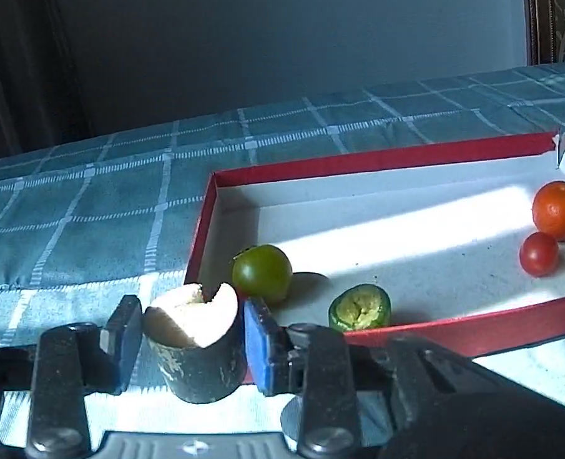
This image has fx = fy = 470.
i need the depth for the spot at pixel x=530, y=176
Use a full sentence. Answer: The spot at pixel x=530, y=176 appears at a camera distance of 36.4 cm.
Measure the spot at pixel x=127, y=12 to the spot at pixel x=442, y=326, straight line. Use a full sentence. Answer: Taking depth into account, the spot at pixel x=127, y=12 and the spot at pixel x=442, y=326 are 118.1 cm apart.
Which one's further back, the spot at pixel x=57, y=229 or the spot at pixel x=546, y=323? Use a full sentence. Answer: Depth comparison of the spot at pixel x=57, y=229 and the spot at pixel x=546, y=323: the farther is the spot at pixel x=57, y=229.
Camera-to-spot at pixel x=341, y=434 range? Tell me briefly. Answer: The depth of the spot at pixel x=341, y=434 is 6.8 cm.
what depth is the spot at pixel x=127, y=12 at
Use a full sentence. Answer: The camera depth at the spot at pixel x=127, y=12 is 109.0 cm.
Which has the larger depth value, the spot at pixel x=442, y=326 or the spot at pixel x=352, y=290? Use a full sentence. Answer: Comparing the spot at pixel x=442, y=326 with the spot at pixel x=352, y=290, the object at greater depth is the spot at pixel x=352, y=290.
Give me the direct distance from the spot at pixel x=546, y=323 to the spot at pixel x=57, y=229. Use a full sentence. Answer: The estimated distance from the spot at pixel x=57, y=229 to the spot at pixel x=546, y=323 is 38.0 cm.
